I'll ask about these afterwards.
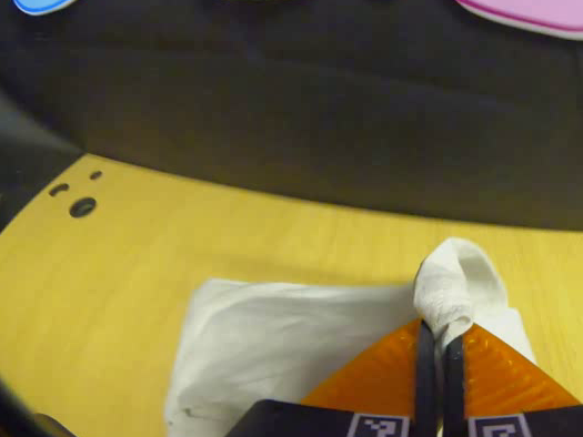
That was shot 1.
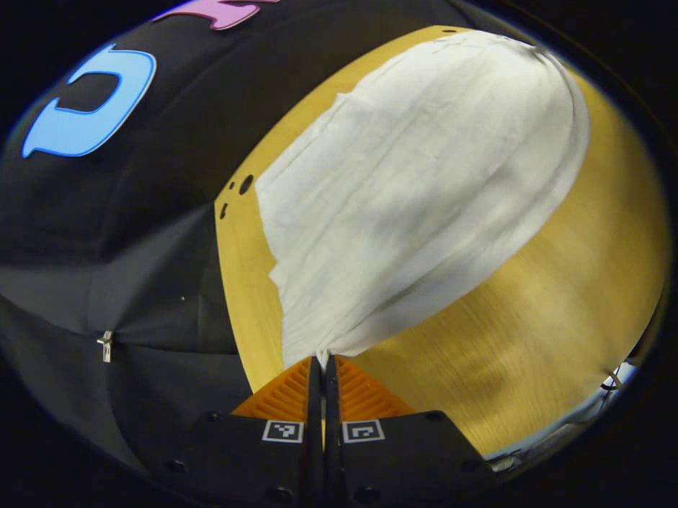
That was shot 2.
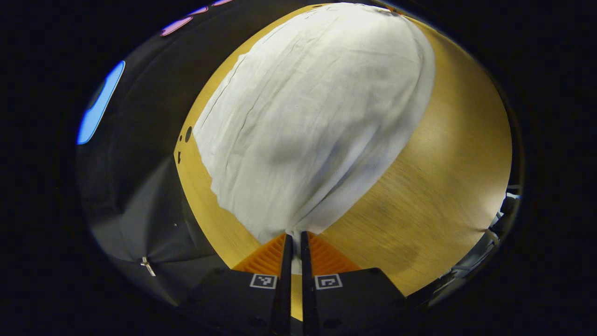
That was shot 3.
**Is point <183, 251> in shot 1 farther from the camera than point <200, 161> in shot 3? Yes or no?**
Yes.

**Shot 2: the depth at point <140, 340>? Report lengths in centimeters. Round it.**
40 cm.

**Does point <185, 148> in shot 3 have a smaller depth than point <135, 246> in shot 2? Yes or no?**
Yes.

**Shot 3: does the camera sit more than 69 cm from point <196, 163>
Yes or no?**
No.

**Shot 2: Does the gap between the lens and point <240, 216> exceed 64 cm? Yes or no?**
No.

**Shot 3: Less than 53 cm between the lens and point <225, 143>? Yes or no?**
Yes.

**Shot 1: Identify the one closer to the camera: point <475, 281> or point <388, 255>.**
Point <475, 281>.

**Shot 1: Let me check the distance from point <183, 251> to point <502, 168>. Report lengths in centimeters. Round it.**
42 cm.

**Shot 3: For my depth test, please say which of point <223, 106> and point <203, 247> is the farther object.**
Point <203, 247>.

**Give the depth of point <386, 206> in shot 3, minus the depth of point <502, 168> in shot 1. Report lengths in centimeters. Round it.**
-21 cm.

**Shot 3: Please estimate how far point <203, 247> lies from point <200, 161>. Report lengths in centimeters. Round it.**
43 cm.

